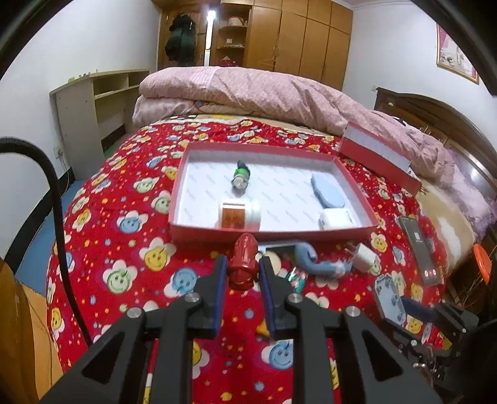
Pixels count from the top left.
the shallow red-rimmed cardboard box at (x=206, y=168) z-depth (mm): 298
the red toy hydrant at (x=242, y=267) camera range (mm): 110
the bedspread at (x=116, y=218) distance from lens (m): 0.208
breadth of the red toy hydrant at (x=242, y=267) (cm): 1.8
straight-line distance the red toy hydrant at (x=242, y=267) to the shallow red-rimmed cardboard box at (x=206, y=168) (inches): 8.7
